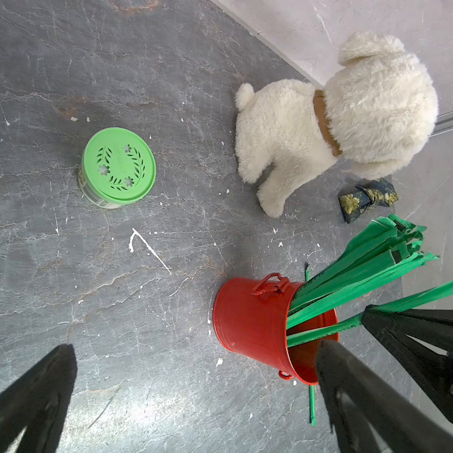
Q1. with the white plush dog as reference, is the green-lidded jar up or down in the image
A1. down

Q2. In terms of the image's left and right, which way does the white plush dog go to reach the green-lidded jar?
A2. left

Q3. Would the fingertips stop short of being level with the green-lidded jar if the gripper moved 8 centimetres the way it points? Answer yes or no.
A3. Yes

